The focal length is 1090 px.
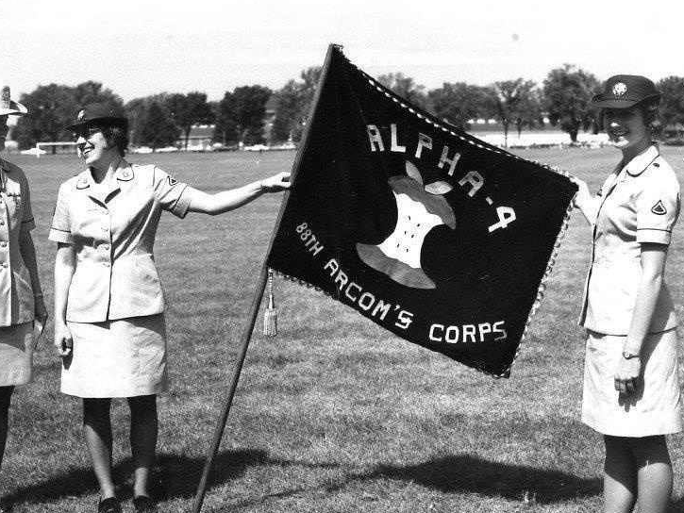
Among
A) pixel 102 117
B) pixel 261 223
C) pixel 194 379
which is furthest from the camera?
pixel 261 223

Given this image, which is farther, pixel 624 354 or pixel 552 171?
pixel 552 171

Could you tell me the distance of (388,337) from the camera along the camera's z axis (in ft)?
35.5

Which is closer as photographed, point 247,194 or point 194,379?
point 247,194

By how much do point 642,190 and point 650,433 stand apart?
1036 millimetres

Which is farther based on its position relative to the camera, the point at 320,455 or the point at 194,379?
the point at 194,379

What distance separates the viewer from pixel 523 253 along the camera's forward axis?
563 cm

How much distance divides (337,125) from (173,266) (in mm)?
11600

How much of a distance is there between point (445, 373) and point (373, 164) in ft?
12.9

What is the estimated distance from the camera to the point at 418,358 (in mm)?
9809

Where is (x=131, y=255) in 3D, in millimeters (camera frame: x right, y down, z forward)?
(-1098, -7, 5650)

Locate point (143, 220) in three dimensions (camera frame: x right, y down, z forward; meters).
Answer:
(-1.04, -0.19, 5.66)

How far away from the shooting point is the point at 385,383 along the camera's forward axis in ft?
29.2

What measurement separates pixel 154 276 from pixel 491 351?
1.81 meters

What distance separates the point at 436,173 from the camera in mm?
5624

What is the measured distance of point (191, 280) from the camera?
597 inches

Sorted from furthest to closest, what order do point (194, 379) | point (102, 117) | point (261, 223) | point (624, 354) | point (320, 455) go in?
point (261, 223) → point (194, 379) → point (320, 455) → point (102, 117) → point (624, 354)

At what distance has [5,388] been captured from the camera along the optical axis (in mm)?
5780

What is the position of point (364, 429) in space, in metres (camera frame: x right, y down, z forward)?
(0.16, 1.20, 7.56)

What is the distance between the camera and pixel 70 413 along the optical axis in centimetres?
804

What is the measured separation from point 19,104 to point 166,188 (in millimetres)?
973

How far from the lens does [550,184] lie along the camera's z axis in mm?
5564

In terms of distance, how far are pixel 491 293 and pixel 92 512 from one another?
8.03 feet
